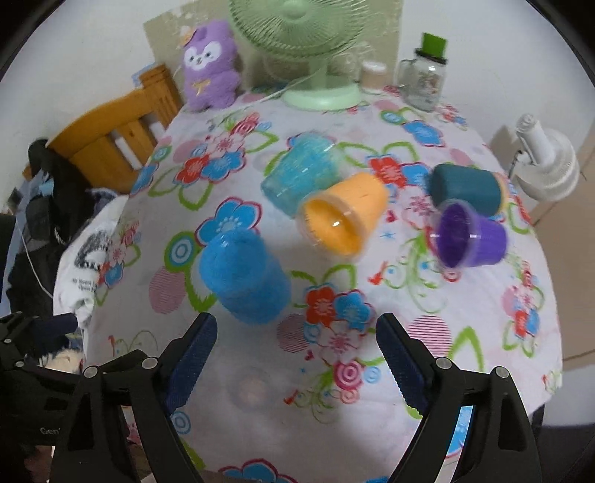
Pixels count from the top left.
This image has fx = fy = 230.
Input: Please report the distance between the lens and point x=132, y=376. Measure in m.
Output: about 0.060 metres
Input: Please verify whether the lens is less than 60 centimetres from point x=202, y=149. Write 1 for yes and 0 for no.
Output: 1
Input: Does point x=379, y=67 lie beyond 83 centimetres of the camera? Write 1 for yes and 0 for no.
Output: 0
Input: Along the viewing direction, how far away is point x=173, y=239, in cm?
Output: about 26.9 centimetres
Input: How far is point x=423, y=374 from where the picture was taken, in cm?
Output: about 6.6 centimetres
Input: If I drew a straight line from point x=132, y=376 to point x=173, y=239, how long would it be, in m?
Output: about 0.240 metres
